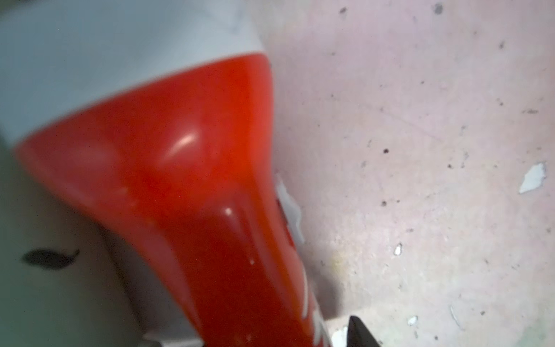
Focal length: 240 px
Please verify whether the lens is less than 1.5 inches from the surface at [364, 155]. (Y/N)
N
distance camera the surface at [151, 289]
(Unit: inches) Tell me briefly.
I'd say 3.5 inches.
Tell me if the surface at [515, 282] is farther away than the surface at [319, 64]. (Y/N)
Y
